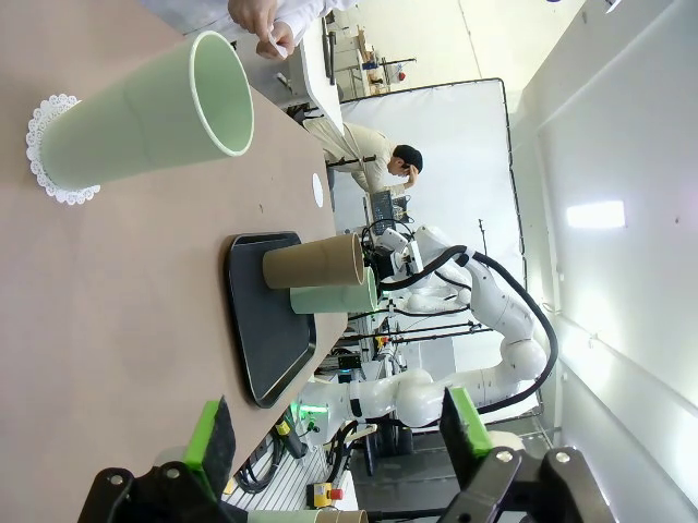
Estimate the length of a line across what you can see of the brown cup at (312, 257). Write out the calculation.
Actual size ≈ 6.9 cm
Endpoints: (312, 242), (314, 286)
Size in pixels = √((314 - 312)² + (286 - 242)²) = 44 px
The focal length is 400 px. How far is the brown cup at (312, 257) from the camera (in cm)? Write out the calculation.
Distance from the camera = focal length · actual size / size in pixels = 400 · 6.9 / 44 = 62.7 cm
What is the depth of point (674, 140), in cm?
166.3
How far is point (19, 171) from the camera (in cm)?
21.1
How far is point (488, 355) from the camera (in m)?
3.391
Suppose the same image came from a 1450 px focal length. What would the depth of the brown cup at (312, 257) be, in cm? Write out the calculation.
Distance from the camera = focal length · actual size / size in pixels = 1450 · 6.9 / 44 = 227.4 cm
